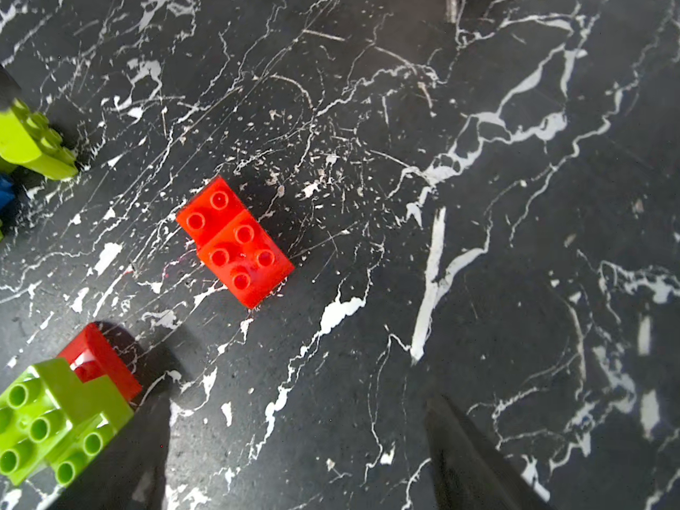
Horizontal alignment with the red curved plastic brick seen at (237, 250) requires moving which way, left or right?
That's left.
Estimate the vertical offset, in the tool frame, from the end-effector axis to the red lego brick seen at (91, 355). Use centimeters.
Go 6 centimeters down.
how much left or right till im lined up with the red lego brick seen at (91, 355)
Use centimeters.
11 centimeters to the left, approximately.
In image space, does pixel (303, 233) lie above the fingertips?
Yes.
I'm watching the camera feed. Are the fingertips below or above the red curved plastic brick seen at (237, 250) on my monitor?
In the image, the fingertips are below the red curved plastic brick seen at (237, 250).
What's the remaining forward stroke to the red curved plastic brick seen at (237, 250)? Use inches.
Estimated 4 inches.
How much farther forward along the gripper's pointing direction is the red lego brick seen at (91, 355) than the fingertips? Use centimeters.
8 centimeters ahead.
